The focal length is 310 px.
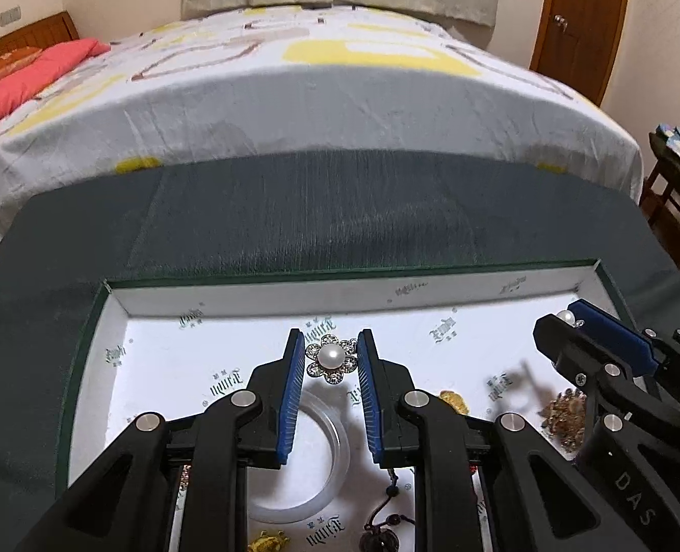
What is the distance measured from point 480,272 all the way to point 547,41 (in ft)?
7.171

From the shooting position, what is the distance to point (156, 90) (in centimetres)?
28.4

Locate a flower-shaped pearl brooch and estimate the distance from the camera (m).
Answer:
[332, 359], 0.122 m

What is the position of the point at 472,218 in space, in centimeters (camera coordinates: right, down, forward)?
(12.0, -5.2, 26.5)

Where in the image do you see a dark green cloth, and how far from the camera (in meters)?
(280, 218), 0.255 meters

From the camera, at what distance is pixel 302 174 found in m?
0.295

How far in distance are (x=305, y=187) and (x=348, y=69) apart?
15.0cm

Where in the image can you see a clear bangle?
(332,462)

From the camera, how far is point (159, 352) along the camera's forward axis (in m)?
0.156

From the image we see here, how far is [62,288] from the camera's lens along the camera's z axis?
0.588ft

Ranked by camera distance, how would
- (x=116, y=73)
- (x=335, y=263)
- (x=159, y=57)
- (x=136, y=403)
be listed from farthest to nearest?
(x=159, y=57), (x=116, y=73), (x=335, y=263), (x=136, y=403)

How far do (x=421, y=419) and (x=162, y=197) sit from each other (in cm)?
30.6

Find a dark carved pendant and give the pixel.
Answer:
(381, 549)

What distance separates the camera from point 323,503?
11.6 cm

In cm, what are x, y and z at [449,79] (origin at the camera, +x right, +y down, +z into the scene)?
(12.8, -22.5, 29.5)

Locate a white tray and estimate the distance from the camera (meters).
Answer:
(433, 290), 0.173 meters

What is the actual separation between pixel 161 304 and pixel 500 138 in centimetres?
40.3

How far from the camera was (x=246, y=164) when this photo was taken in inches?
12.08

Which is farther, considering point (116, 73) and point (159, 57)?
point (159, 57)

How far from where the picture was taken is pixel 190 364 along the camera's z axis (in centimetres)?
15.5

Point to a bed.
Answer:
[280, 101]

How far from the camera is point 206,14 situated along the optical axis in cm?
108.1

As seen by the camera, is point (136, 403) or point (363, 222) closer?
point (136, 403)
